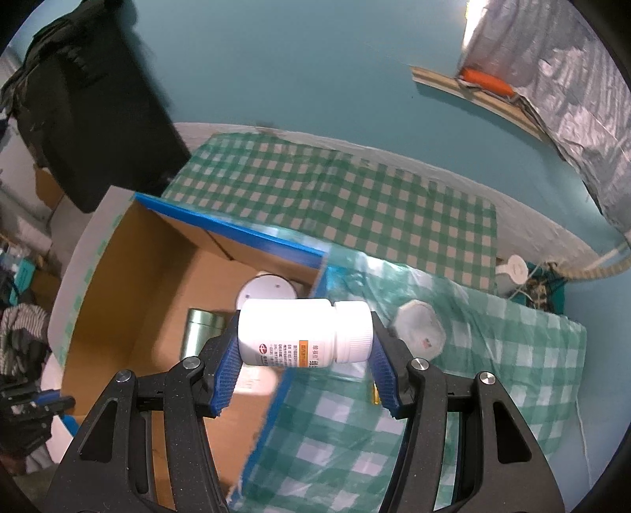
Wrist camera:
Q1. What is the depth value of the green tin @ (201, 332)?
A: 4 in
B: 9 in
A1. B: 9 in

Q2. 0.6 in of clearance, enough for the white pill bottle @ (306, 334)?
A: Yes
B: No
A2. B: No

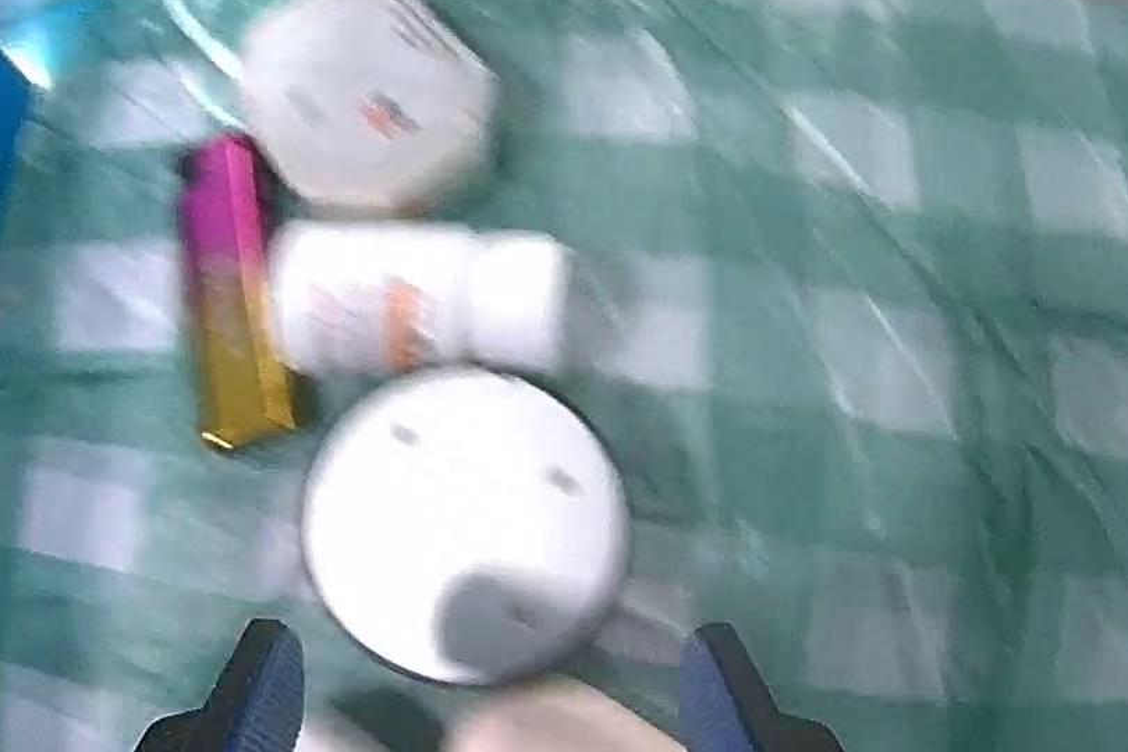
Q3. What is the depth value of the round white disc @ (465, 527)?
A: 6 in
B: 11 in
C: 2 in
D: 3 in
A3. A: 6 in

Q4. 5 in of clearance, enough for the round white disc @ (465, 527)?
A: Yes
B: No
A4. A: Yes

